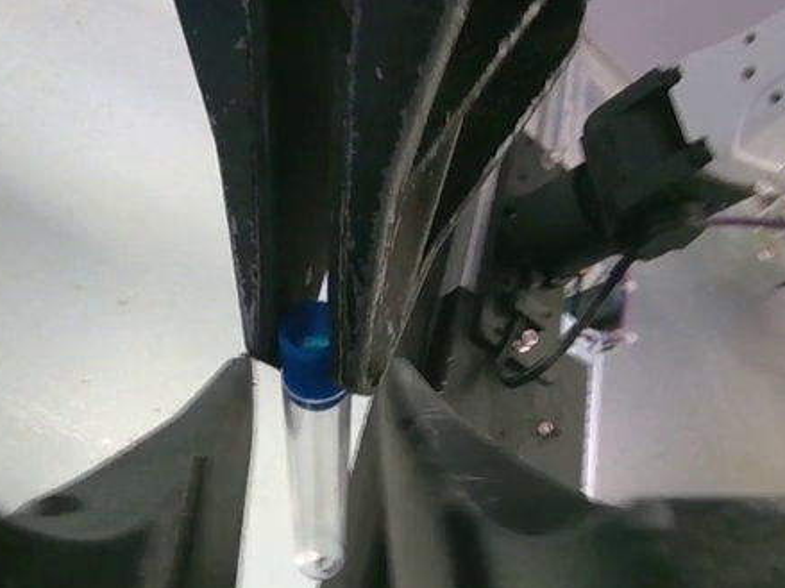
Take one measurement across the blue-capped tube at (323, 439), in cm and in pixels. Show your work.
Actual size ≈ 1.2 cm
Endpoints: (286, 442), (347, 438)
Size in pixels = √((347 - 286)² + (442 - 438)²) = 61 px
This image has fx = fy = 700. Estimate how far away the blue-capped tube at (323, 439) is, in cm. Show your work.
Depth = focal length · actual size / size in pixels = 700 · 1.2 / 61 = 13.8 cm
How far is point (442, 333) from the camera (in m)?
0.417
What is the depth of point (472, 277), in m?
0.442
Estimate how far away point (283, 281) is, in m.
0.118
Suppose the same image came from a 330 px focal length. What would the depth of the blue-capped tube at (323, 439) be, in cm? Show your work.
Depth = focal length · actual size / size in pixels = 330 · 1.2 / 61 = 6.5 cm
